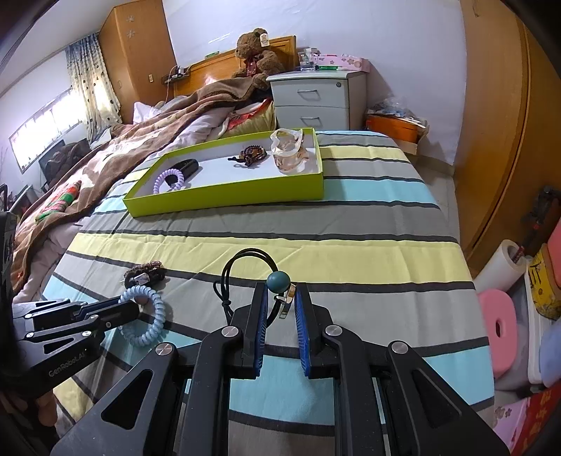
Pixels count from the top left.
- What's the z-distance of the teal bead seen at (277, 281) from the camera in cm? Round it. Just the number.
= 11
